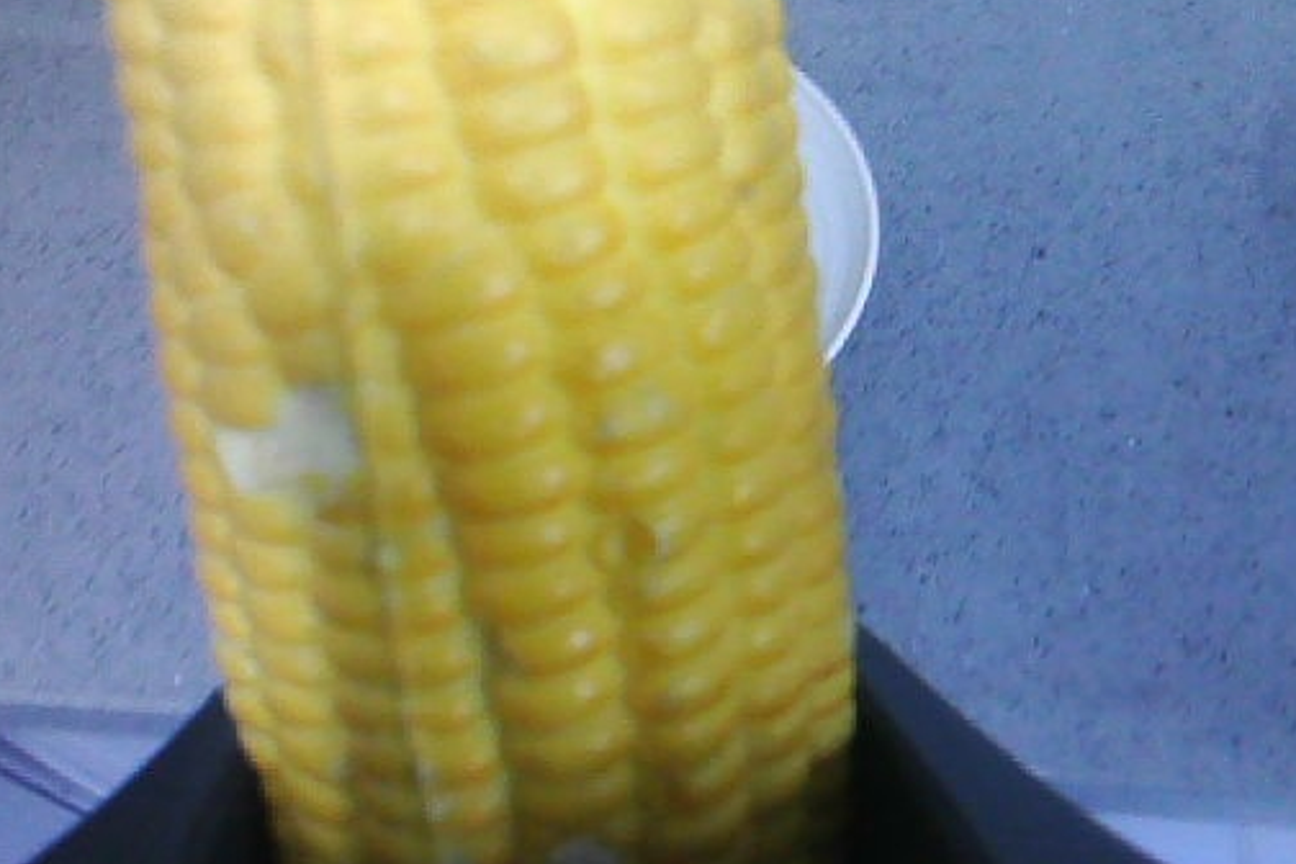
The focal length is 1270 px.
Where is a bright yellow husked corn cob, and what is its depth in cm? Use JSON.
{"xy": [459, 86], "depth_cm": 7.5}
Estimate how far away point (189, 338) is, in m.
0.084
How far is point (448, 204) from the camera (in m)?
0.076
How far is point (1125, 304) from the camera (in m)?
0.461
